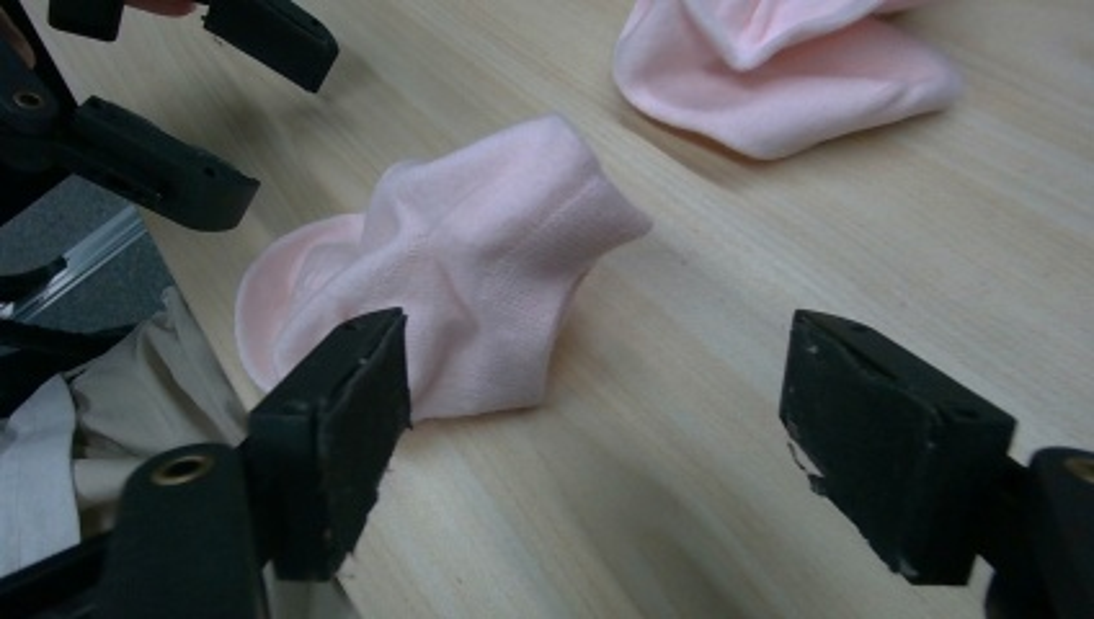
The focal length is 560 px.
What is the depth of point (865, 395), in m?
0.076
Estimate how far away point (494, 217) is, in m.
0.116
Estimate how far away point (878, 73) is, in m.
0.152
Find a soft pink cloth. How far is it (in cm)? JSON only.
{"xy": [496, 220], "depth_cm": 11.6}
